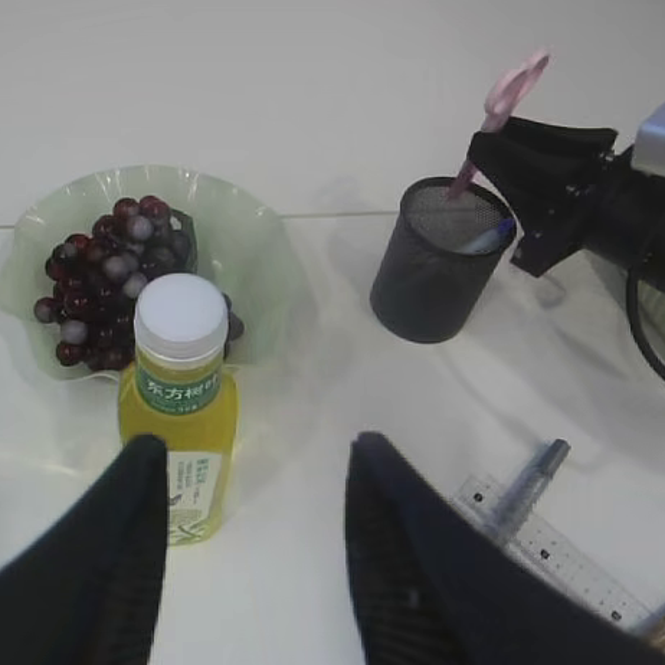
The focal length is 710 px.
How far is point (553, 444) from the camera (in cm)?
50.7
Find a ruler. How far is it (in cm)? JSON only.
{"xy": [540, 549], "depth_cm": 46.3}
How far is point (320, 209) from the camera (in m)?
0.65
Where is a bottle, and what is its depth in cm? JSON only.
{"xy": [179, 397], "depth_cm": 32.4}
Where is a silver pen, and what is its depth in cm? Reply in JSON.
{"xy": [518, 503], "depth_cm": 47.4}
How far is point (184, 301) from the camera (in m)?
0.31
